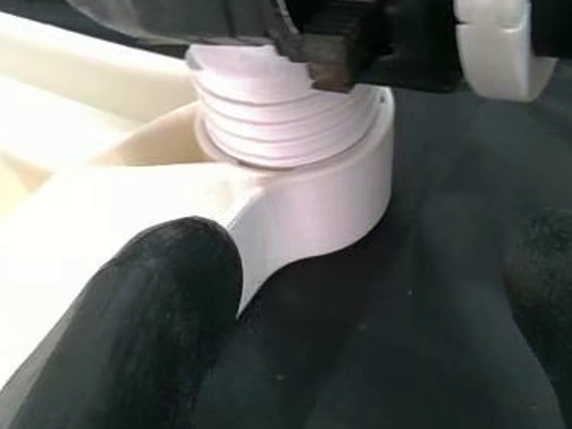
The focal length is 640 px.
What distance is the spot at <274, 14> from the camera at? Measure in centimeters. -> ~10.9 cm
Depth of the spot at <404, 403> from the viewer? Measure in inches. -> ~6.4 in
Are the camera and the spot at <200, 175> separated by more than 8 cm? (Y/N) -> Y
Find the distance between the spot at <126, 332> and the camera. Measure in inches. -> ~2.7 in
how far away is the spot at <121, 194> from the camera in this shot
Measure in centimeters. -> ~16.2 cm
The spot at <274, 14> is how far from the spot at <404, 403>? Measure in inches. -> ~4.0 in
